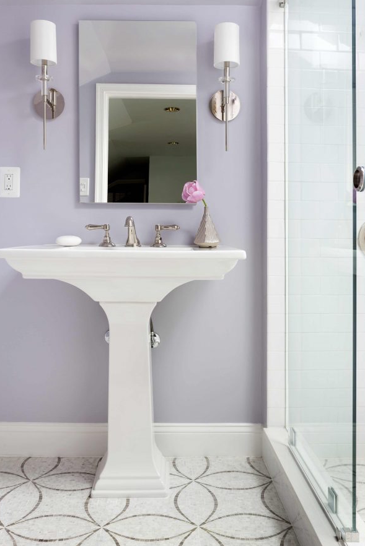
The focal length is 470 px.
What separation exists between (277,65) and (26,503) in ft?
6.09

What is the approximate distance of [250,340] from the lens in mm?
2014

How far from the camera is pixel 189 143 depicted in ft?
6.29

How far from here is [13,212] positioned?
195cm

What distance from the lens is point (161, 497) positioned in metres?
1.67

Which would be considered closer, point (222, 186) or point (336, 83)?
point (336, 83)

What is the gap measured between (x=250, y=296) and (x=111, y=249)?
68cm

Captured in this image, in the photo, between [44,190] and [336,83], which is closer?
[336,83]

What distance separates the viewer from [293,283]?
1762 millimetres

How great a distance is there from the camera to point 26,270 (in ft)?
5.02

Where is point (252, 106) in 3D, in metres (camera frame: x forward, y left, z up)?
(1.94, -0.29, 0.70)

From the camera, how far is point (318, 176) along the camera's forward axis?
1.42 meters

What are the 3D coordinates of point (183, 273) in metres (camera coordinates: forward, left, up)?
(1.56, 0.00, 0.00)

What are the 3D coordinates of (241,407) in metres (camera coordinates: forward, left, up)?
(2.03, -0.25, -0.56)

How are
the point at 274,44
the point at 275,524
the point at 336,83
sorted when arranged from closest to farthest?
the point at 336,83, the point at 275,524, the point at 274,44

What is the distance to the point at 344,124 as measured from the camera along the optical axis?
1172 mm

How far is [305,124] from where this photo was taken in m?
1.53

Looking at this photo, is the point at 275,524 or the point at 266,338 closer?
the point at 275,524

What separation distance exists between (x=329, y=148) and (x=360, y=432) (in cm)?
74

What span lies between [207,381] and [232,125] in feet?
3.56

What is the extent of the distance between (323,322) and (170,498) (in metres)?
0.83

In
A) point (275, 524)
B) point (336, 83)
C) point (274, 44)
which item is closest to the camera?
point (336, 83)

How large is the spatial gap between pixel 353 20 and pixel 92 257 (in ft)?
3.21
